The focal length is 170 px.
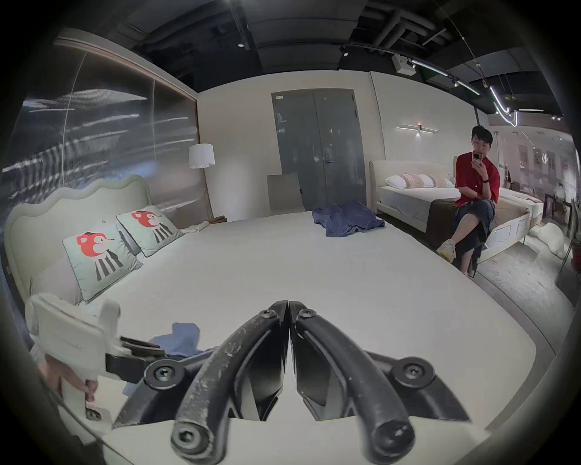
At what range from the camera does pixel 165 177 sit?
171.6 cm

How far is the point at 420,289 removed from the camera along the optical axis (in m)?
0.35

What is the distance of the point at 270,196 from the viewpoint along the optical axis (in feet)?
6.37

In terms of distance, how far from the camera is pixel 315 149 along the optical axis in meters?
2.62

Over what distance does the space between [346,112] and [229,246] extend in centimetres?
293.1

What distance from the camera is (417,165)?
2.42 metres

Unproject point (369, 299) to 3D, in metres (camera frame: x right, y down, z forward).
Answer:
(0.191, 0.162, 0.370)

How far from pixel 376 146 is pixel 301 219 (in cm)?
250.3

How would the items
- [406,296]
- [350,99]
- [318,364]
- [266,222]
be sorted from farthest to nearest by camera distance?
[350,99]
[266,222]
[406,296]
[318,364]

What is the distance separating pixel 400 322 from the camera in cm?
28.2

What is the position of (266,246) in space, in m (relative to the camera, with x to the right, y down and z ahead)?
(-0.108, 0.062, 0.774)

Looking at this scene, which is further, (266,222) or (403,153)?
(403,153)

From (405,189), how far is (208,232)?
252.5cm

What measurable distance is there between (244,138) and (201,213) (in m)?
1.43

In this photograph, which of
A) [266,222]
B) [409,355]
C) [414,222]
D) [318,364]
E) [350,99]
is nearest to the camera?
[318,364]

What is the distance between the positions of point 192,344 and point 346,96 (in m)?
3.51

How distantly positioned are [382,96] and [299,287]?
3585 millimetres

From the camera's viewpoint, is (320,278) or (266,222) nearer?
(320,278)

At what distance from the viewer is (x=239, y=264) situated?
63.9 cm

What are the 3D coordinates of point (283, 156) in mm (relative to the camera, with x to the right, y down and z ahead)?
(-114, -1257, 2650)

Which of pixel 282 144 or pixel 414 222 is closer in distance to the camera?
pixel 414 222

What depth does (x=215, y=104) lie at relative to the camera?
90.99 inches

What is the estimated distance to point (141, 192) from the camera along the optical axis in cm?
122.8
